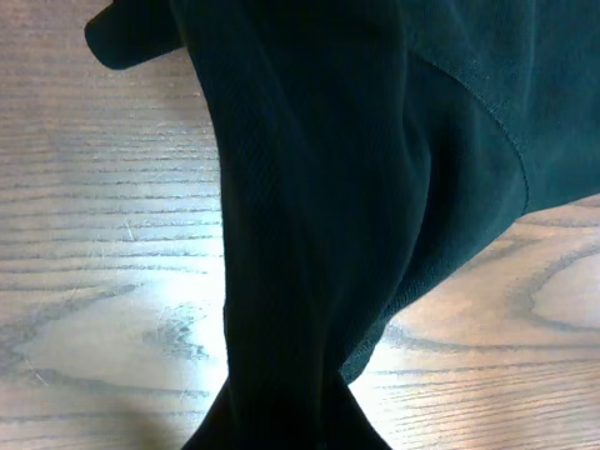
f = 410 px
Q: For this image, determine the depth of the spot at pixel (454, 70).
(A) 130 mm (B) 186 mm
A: B
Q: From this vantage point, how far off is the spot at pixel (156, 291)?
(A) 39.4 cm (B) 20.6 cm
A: B
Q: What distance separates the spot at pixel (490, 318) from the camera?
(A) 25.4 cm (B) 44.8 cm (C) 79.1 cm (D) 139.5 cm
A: A
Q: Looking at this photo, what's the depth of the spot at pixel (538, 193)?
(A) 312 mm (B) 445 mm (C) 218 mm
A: C
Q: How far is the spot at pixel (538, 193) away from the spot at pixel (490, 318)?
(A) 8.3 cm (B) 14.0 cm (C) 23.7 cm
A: A
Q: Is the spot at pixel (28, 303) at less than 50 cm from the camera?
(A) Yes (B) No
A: A
